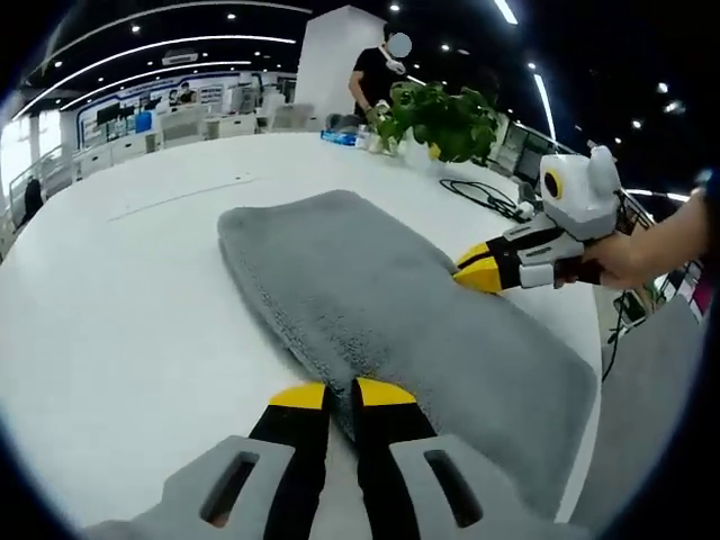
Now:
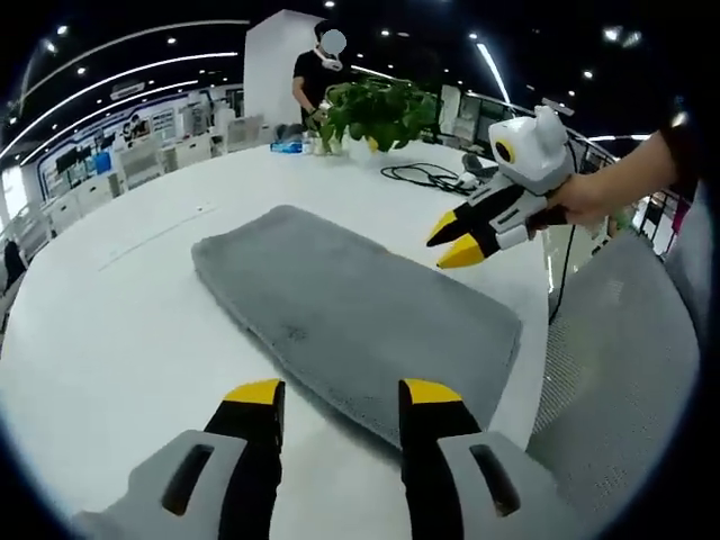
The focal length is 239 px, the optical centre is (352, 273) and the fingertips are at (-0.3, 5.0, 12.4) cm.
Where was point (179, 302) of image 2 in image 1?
[194, 270]
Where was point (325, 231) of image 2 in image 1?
[386, 224]
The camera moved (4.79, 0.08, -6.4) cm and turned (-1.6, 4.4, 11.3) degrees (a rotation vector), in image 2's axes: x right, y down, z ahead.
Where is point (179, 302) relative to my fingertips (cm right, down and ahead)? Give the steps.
Match in image 1: (194, 270)
Lens distortion: too large to triangulate
Estimated depth ~ 21.3 cm
Right of the camera ~ -19.2 cm
Down from the camera ~ 3.2 cm
Offset = (right, down, depth) - fingertips = (-19.2, 3.2, 21.3) - (-0.3, 5.0, 12.4) = (-18.9, -1.8, 8.9) cm
Between the fingers? no
